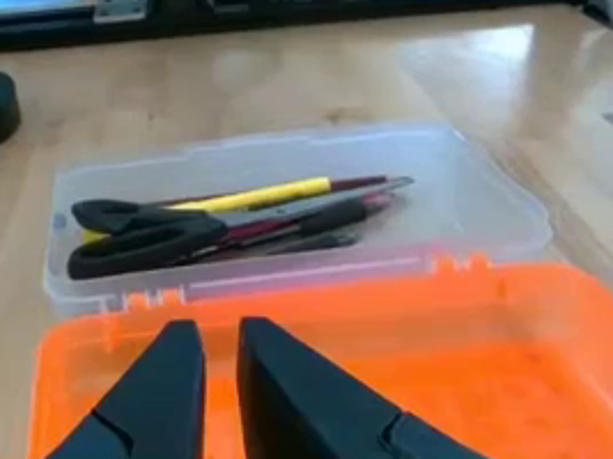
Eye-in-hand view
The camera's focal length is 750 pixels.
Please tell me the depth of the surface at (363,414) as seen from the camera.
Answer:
~77 millimetres
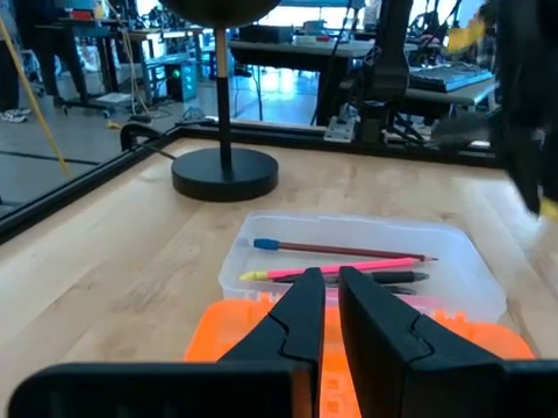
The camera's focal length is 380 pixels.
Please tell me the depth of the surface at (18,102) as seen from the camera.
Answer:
~3606 millimetres
